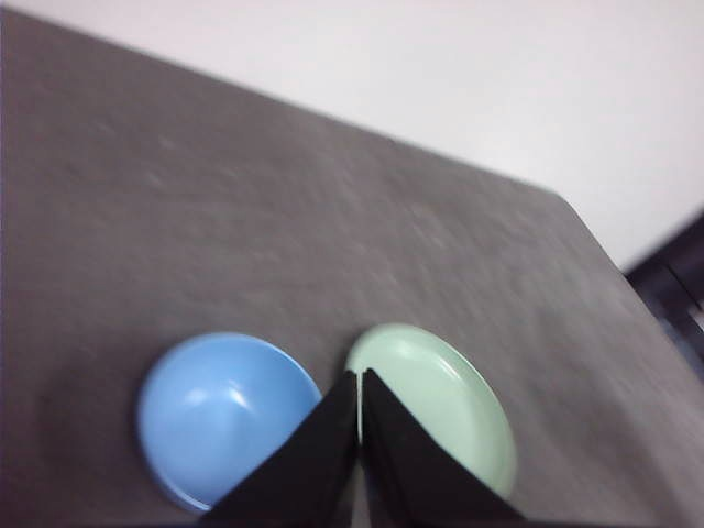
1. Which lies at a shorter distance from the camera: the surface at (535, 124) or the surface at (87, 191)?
The surface at (87, 191).
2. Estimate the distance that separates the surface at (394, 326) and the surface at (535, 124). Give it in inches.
25.8 inches.
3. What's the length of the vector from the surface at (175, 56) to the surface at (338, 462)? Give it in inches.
29.3 inches.
